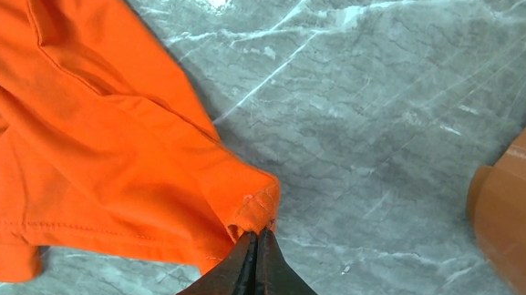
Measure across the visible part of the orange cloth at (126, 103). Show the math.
Real size ≈ 17.4 cm
Edges: (126, 5), (126, 256)
Apparent size = 256 − 5 = 251 px
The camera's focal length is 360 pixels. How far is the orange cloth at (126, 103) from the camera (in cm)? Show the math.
Depth = focal length × real size / apparent size = 360 × 17.4 / 251 = 25.0 cm
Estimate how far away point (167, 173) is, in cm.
24.7
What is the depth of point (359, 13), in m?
0.227
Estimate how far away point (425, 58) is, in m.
0.235
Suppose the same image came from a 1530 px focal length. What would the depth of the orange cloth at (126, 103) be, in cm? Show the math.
Depth = focal length × real size / apparent size = 1530 × 17.4 / 251 = 106.1 cm
